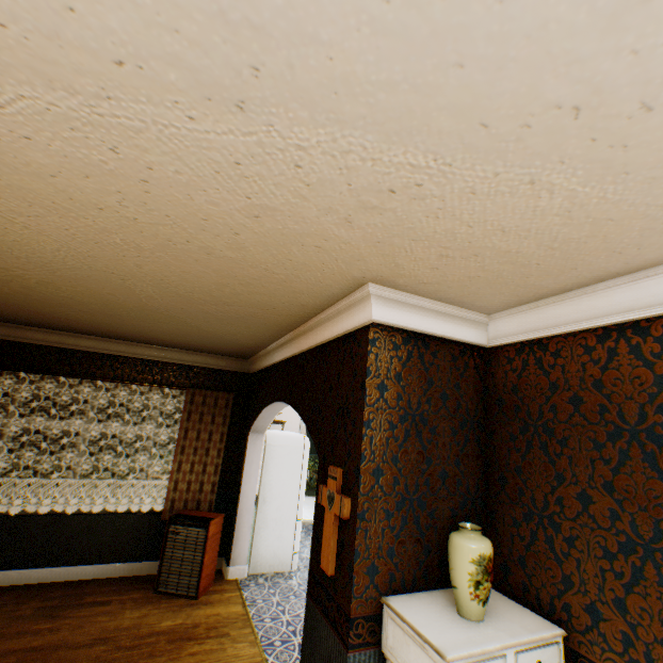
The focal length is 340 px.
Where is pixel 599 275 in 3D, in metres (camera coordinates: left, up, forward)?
(-1.44, 0.30, 1.82)

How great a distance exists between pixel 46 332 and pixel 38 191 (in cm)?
428

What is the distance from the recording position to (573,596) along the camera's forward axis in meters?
1.84

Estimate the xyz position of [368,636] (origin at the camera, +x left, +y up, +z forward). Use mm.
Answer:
(-209, -1731, 1933)

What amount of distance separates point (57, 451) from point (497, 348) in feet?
67.2

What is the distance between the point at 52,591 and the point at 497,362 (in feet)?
18.9

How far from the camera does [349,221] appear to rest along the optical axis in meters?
1.55

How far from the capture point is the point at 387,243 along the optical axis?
5.60 feet

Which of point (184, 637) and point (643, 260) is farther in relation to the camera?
point (184, 637)

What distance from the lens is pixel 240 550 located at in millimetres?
5046

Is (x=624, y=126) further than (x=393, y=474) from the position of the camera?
No

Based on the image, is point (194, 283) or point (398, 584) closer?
point (398, 584)

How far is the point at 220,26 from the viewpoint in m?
0.81

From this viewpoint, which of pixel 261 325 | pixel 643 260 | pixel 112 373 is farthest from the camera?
pixel 112 373

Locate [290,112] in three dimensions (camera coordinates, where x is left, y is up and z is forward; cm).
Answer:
(12, 66, 102)

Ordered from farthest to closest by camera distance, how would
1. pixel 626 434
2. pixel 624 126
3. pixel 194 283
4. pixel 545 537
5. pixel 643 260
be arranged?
pixel 194 283 → pixel 545 537 → pixel 626 434 → pixel 643 260 → pixel 624 126

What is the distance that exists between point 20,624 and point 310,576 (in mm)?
3506

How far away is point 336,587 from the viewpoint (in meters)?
2.11

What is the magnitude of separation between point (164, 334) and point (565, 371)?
14.1ft

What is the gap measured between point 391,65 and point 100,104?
89 cm

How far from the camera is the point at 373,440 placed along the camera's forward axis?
7.16 feet

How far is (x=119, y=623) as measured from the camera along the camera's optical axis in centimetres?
372

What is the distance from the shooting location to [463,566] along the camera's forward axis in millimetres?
1845
